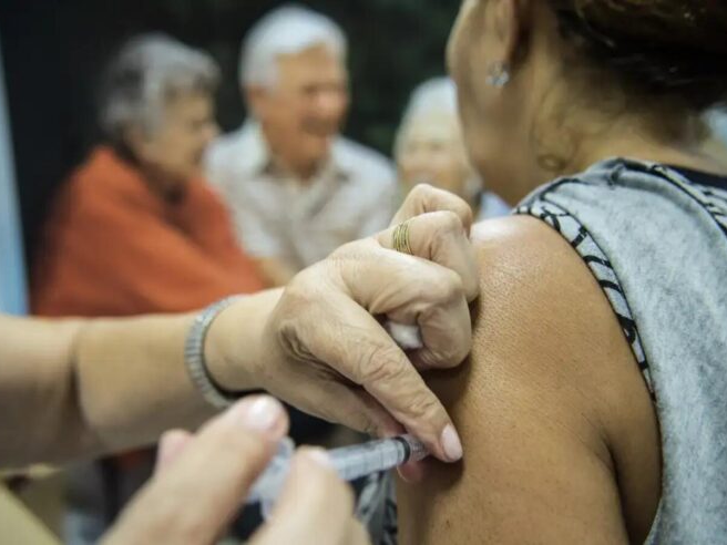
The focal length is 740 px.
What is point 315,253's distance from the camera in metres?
2.51

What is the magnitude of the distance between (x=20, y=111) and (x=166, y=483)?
7.47 feet

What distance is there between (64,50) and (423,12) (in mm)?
1195

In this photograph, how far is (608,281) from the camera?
0.69m

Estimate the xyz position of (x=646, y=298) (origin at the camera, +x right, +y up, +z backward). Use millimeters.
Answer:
(263, -24, -684)

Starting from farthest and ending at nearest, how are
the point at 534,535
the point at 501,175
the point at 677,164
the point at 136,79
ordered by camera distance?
the point at 136,79 → the point at 501,175 → the point at 677,164 → the point at 534,535

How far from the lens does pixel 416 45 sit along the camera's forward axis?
8.65 ft

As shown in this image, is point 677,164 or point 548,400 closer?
point 548,400

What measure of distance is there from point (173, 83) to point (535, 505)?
7.05 ft

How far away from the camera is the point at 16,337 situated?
108 cm

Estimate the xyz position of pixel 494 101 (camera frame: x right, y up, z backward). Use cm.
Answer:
(18, 24, -102)

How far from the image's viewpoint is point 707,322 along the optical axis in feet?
2.28

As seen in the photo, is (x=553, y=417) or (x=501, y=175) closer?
(x=553, y=417)

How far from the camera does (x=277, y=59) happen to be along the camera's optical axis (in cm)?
263

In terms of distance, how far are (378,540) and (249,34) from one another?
6.80 ft

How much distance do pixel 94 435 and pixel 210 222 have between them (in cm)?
144

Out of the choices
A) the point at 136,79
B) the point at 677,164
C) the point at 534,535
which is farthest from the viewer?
the point at 136,79

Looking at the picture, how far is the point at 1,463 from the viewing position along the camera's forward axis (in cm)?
108

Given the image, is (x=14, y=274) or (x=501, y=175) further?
(x=14, y=274)

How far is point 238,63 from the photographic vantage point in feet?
8.53

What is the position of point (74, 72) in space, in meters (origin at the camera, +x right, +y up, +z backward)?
(-0.93, 0.64, -2.40)

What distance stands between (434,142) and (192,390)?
186cm

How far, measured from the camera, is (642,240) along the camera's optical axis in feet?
2.36
